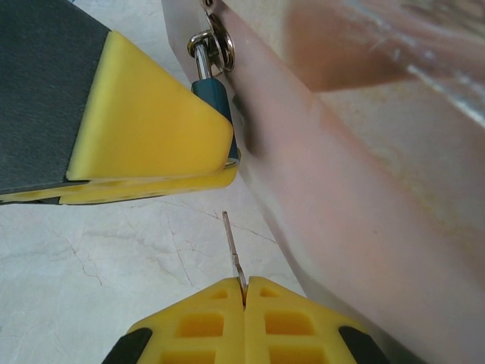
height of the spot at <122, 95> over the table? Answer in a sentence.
It's 149 mm up.
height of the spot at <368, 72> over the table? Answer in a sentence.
It's 148 mm up.
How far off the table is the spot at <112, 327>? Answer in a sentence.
Its height is 0 mm.
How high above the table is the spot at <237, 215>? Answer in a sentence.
Its height is 0 mm.
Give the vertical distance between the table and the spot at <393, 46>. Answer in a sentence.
Its height is 153 mm.
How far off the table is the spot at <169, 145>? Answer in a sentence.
Its height is 135 mm.
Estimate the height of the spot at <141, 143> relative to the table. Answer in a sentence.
Its height is 141 mm.
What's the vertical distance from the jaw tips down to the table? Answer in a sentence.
The tips are 96 mm up.
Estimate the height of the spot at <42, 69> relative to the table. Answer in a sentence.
Its height is 159 mm.
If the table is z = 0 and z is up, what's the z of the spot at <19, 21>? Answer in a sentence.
Its height is 166 mm.
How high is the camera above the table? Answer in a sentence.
The camera is at 186 mm.
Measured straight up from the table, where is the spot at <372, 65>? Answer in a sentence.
Its height is 150 mm.
